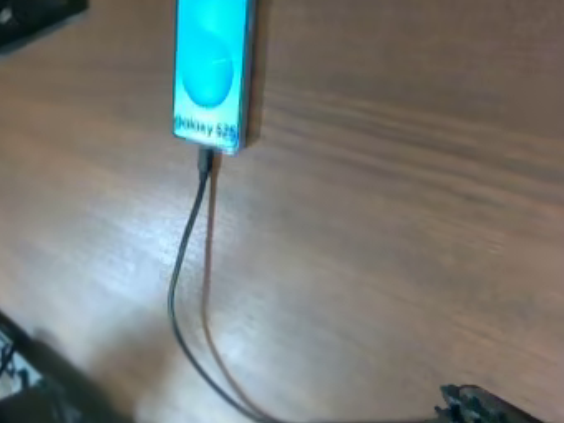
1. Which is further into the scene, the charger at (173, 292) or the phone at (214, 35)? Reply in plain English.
Of the charger at (173, 292) and the phone at (214, 35), the more distant from the viewpoint is the charger.
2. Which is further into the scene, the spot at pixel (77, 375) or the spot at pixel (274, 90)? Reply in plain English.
Of the spot at pixel (77, 375) and the spot at pixel (274, 90), the more distant from the viewpoint is the spot at pixel (77, 375).
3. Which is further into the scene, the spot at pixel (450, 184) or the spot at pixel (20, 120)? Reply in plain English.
Of the spot at pixel (450, 184) and the spot at pixel (20, 120), the more distant from the viewpoint is the spot at pixel (20, 120).
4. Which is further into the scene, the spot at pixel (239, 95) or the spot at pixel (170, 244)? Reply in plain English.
Of the spot at pixel (239, 95) and the spot at pixel (170, 244), the more distant from the viewpoint is the spot at pixel (170, 244).
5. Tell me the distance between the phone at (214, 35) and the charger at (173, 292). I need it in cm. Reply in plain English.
The distance from the phone at (214, 35) to the charger at (173, 292) is 21.1 centimeters.
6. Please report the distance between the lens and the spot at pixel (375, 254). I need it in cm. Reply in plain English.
The spot at pixel (375, 254) sits 32.8 centimeters from the camera.
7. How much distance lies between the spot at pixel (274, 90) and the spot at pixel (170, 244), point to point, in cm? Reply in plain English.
The direct distance between the spot at pixel (274, 90) and the spot at pixel (170, 244) works out to 16.3 centimeters.
